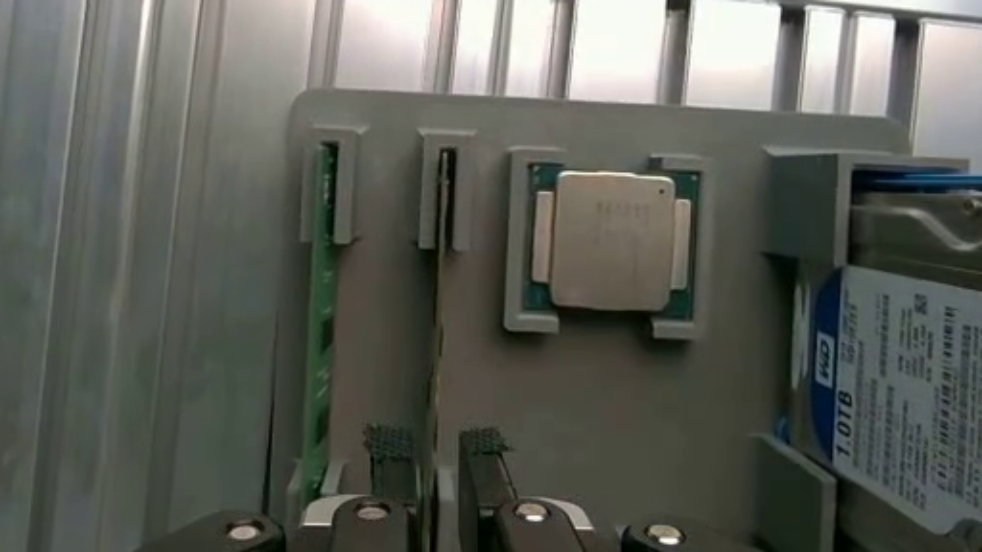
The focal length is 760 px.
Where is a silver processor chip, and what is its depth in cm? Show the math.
Location: (612, 244)
Opposite edges: (609, 310), (614, 174)
Apparent size = sqrt((614 - 609)^2 + (310 - 174)^2) = 136 px
True size: about 4.3 cm
Distance from the camera = focal length * true size / apparent size = 760 * 4.3 / 136 = 24.0 cm
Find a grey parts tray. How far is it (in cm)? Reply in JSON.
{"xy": [628, 424], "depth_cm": 24.9}
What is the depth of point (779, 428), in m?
0.247
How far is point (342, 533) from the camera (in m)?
0.102
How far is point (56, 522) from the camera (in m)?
0.252
